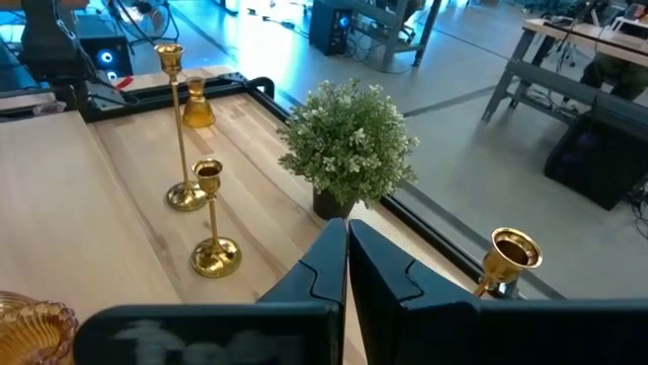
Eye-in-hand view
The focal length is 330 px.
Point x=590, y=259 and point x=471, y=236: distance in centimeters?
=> 64
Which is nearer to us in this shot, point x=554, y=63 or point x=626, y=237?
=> point x=626, y=237
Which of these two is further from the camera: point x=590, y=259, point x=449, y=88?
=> point x=449, y=88
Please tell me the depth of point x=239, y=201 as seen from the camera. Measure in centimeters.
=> 55
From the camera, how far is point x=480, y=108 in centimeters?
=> 295
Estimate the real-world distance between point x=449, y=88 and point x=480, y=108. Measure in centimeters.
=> 41
